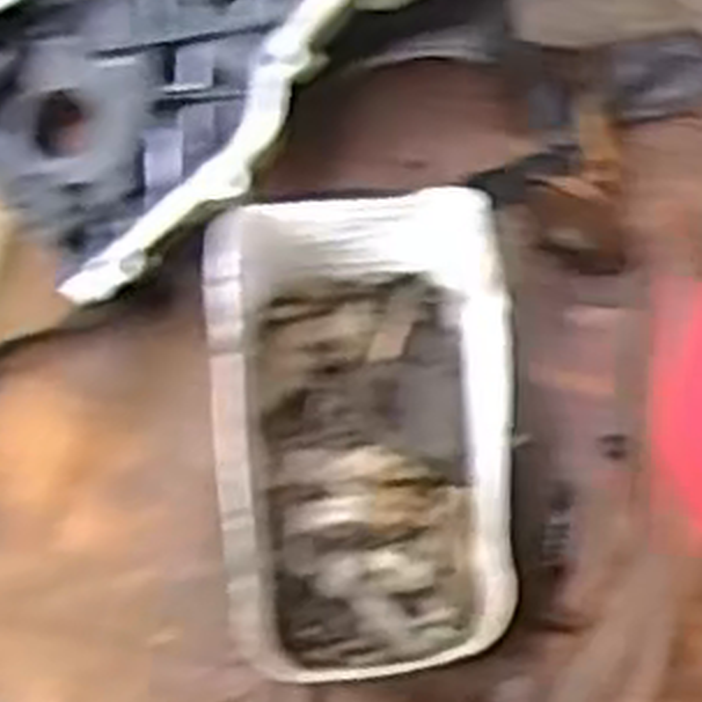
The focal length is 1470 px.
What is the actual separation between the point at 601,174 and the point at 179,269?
0.224m

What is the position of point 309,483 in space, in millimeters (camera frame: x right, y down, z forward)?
(-20, 65, 737)

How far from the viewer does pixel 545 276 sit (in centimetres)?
76.4

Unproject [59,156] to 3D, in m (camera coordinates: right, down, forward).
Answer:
(-0.151, -0.102, 0.770)

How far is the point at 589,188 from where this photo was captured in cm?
71.4

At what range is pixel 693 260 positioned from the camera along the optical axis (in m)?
0.755

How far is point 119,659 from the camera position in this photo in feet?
2.339

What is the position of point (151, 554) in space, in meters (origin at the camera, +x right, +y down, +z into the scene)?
(-0.096, 0.099, 0.737)

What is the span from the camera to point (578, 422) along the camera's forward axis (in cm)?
74.6

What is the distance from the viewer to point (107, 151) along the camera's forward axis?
0.772m

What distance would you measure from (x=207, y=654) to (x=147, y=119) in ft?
0.899

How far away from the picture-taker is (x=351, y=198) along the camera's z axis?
68.6cm

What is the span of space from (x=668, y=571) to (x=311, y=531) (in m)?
0.172

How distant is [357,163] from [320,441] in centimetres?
16.0

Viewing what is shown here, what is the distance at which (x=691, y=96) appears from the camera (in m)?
0.787

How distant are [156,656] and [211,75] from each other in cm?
29.6

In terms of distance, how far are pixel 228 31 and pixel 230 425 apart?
240mm

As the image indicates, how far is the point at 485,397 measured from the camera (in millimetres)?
655
